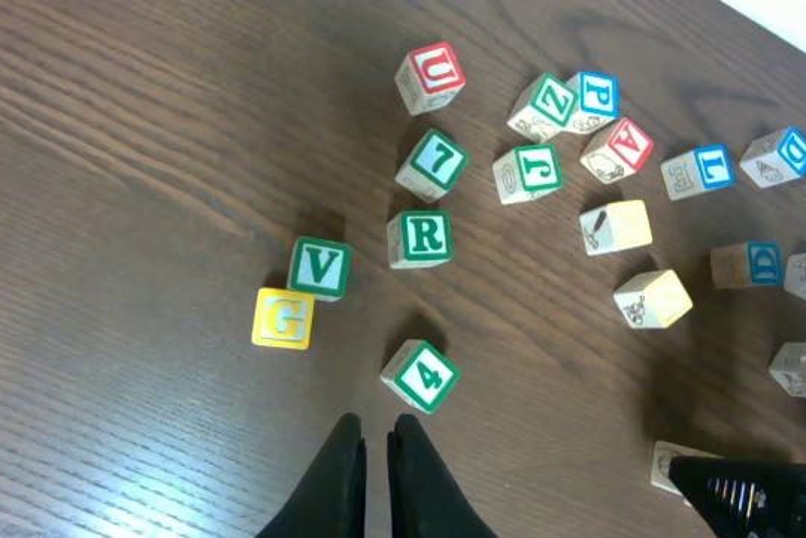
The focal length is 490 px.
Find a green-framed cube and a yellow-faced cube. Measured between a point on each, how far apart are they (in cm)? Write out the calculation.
Green-framed cube: at (318, 271), depth: about 26.8 cm
Yellow-faced cube: at (285, 307), depth: about 26.1 cm
Offset in the image plane: about 2.6 cm
Depth offset = 26.8 - 26.1 = 0.7 cm
Straight-line distance = sqrt(offset in the image plane^2 + depth offset^2) = sqrt(2.6^2 + 0.7^2) = 2.7 cm
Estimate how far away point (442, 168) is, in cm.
29.4
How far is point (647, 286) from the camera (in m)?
0.322
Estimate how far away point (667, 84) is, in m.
0.386
